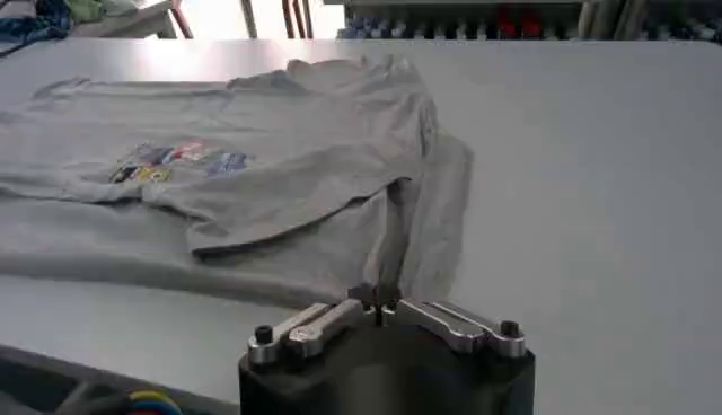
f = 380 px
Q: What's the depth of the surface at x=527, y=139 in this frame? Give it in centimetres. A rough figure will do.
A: 37
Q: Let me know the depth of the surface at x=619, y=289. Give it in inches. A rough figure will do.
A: 9
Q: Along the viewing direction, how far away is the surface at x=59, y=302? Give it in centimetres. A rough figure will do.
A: 26
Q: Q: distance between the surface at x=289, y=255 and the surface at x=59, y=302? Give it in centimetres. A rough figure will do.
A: 16
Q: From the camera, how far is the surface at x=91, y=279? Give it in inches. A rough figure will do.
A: 11
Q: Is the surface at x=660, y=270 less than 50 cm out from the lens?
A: Yes.
